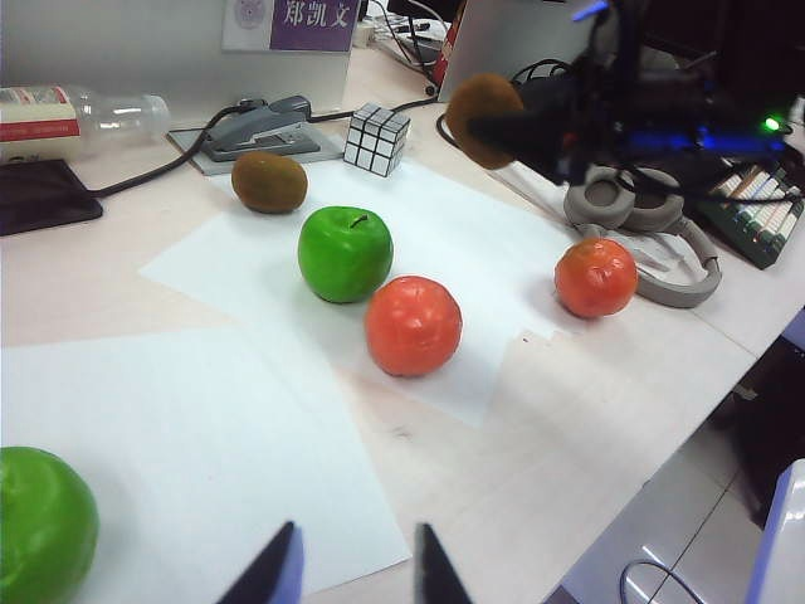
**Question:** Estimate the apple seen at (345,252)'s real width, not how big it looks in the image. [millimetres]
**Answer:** Around 77 mm.

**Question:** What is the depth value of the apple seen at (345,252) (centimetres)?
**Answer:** Around 45.0 cm.

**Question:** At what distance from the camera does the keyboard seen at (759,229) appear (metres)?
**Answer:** Around 0.787 m.

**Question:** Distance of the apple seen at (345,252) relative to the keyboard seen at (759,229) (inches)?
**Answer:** Around 24.8 in.

